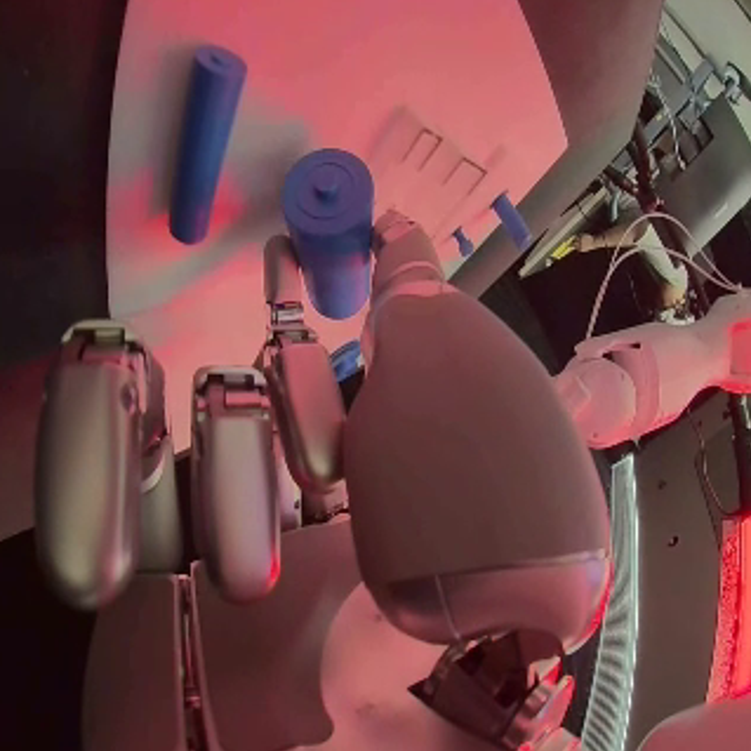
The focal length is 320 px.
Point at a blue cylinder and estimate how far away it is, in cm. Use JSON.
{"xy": [217, 76], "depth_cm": 6.0}
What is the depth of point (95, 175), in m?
0.070
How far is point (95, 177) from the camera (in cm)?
7.1
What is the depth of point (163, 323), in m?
0.137
